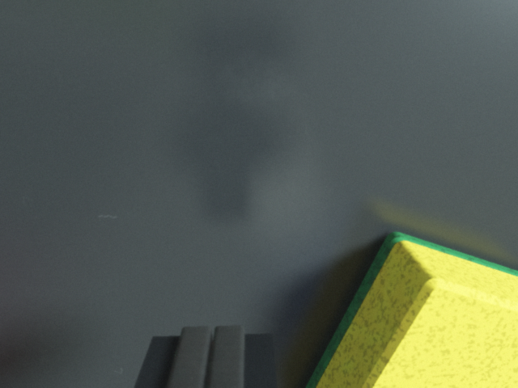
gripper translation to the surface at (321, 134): 3.3 centimetres to the right, 4.8 centimetres up and 5.0 centimetres forward
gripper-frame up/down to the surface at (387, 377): 2.6 centimetres down
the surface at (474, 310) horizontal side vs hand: right
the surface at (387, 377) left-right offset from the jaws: 5.3 centimetres to the right
